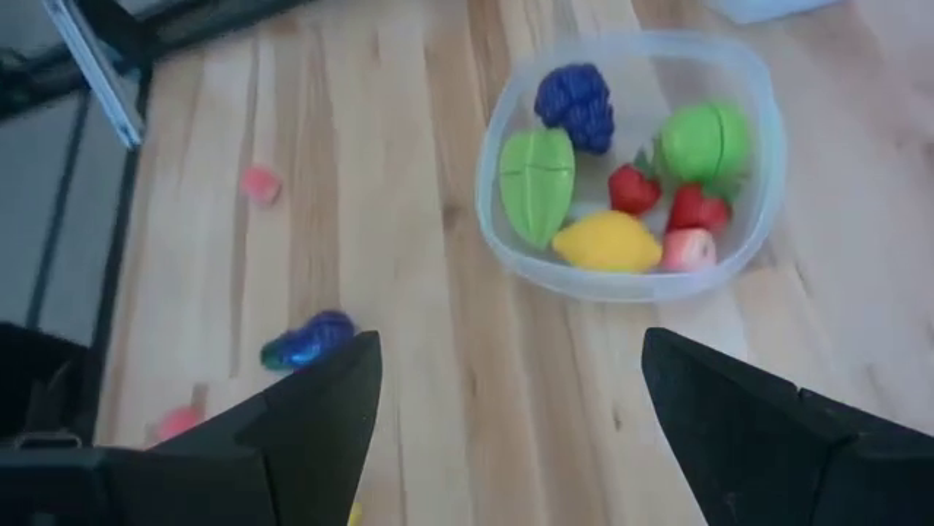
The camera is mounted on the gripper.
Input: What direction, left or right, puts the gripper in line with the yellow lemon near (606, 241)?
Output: right
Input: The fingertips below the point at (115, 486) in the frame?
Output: no
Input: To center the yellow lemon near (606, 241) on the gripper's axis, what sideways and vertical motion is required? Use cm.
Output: right by 6.7 / down by 2.6
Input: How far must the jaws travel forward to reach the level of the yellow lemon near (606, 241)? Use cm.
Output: 15.9
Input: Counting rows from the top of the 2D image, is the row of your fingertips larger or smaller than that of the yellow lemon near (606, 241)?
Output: larger
